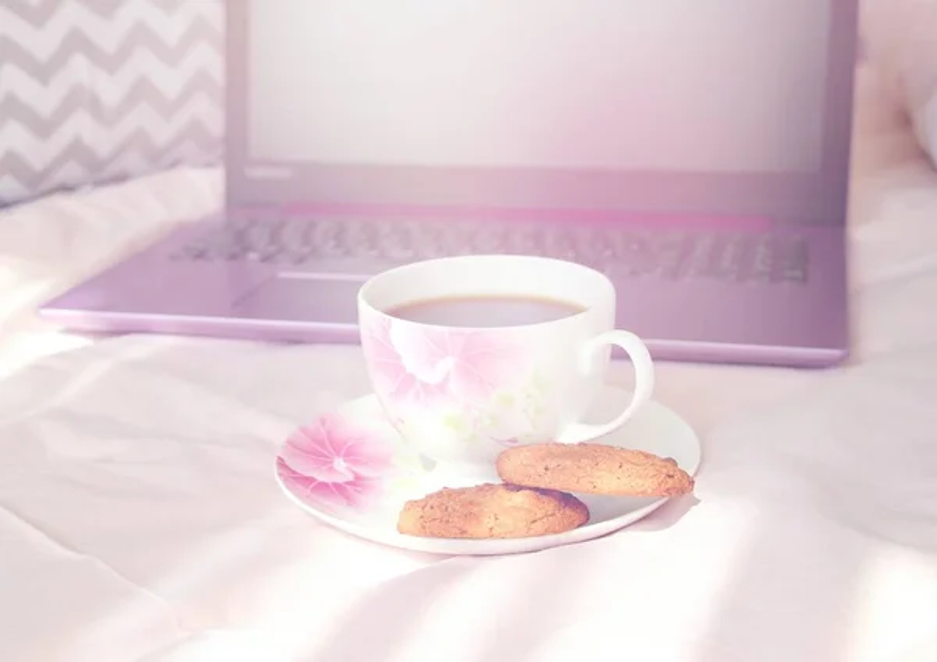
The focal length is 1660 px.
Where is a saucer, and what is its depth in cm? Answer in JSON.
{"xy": [392, 473], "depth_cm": 57.4}
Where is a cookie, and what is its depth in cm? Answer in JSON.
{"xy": [594, 470], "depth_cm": 52.1}
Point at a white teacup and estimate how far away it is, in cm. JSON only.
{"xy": [492, 358], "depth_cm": 55.1}
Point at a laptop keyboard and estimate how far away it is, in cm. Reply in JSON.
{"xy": [511, 236], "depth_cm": 87.9}
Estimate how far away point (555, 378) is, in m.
0.56
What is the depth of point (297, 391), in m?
0.67
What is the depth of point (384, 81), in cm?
96.9
